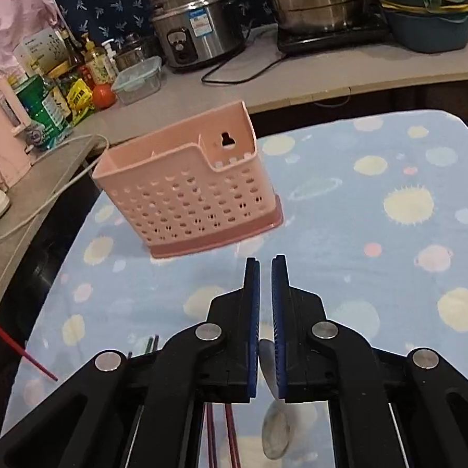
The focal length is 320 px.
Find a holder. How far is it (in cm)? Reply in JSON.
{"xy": [189, 190], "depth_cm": 34.0}
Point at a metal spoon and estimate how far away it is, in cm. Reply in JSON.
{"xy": [276, 427], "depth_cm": 21.7}
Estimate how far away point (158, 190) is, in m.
0.340
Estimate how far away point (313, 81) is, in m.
0.611
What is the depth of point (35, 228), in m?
0.460
